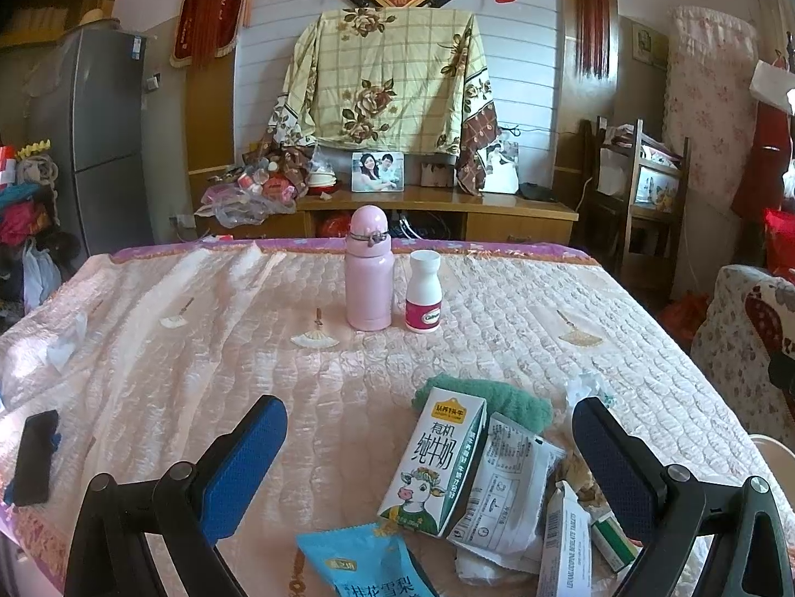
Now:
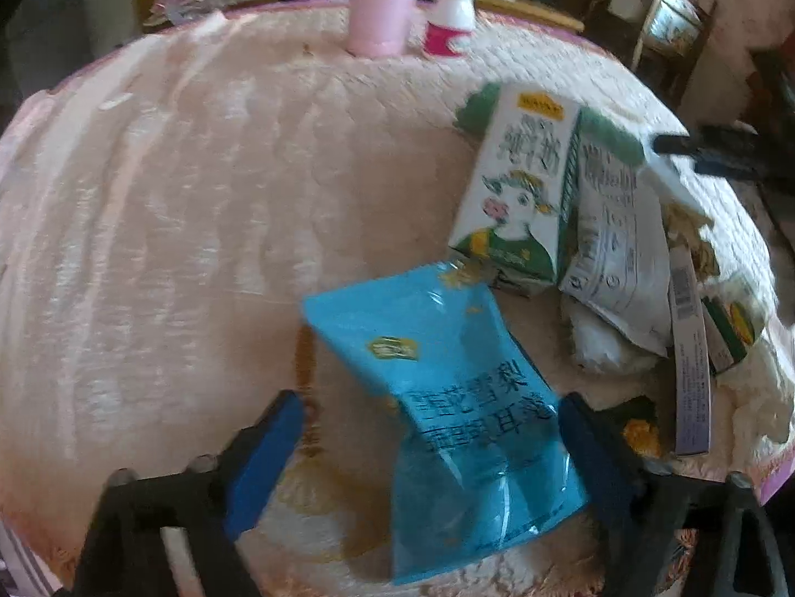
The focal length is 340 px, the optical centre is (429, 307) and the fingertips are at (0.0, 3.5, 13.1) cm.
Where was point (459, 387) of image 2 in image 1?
[376, 586]
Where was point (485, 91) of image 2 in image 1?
[428, 387]
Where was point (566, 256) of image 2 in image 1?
[454, 517]
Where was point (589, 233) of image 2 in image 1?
[472, 501]
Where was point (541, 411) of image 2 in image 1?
out of view
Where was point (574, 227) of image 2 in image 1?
[466, 496]
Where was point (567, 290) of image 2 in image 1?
[450, 539]
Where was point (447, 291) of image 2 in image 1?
[376, 537]
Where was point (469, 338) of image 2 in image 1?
[385, 563]
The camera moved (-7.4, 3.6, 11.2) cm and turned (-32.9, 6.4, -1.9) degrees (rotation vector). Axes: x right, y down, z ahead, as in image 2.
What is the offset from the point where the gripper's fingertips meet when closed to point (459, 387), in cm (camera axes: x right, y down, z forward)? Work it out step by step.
In image 1: (376, 586)
Lens distortion: too large to triangulate
Depth ≈ 11.9 cm
Right of the camera = (x − centre x) × depth ÷ focal length = (459 − 429) × 11.9 ÷ 340 = 1.1 cm
Down from the camera = (y − centre y) × depth ÷ focal length = (387 − 307) × 11.9 ÷ 340 = 2.8 cm
From the fingertips = (right, down, depth) − fingertips = (1.1, 2.8, 11.9) − (0.0, 3.5, 13.1) = (1.1, -0.7, -1.2) cm
Between the fingers? yes
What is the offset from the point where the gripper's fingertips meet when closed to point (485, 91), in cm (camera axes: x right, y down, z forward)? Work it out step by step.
In image 1: (428, 387)
Lens distortion: too large to triangulate
Depth ≈ 18.9 cm
Right of the camera ≈ 3.7 cm
Down from the camera ≈ -14.3 cm
From the fingertips = (right, down, depth) − fingertips = (3.7, -14.3, 18.9) − (0.0, 3.5, 13.1) = (3.7, -17.8, 5.8) cm
Between the fingers? no
